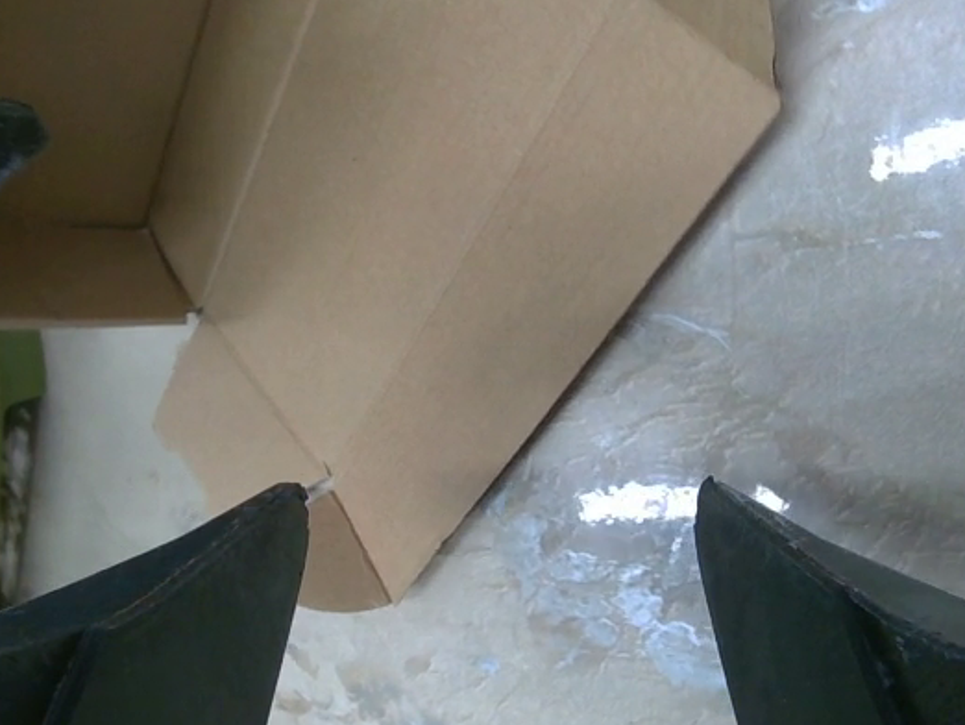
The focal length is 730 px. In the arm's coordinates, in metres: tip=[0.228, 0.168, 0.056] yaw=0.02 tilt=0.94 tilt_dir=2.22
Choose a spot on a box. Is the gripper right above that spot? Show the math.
Box: at (409, 172)
Where the gripper would land: (611, 458)
Error right in the image ≈ -0.065 m
Error up in the image ≈ 0.075 m
Image right, in the arm's axes = (cos(yaw), sin(yaw)) = (cos(0.02), sin(0.02)) = (1.000, 0.020)
Image up, in the arm's axes = (-sin(yaw), cos(yaw)) = (-0.020, 1.000)
Move = error right * image right + error up * image up = -0.065 * (1.000, 0.020) + 0.075 * (-0.020, 1.000) = (-0.067, 0.074) m
Goal = tip + move = (0.228, 0.168) + (-0.067, 0.074) = (0.161, 0.242) m
Distance to move = sqrt((-0.067)^2 + 0.074^2) = 0.100 m
Lined up (within 0.02 m)? 0.100 >= 0.02, so no
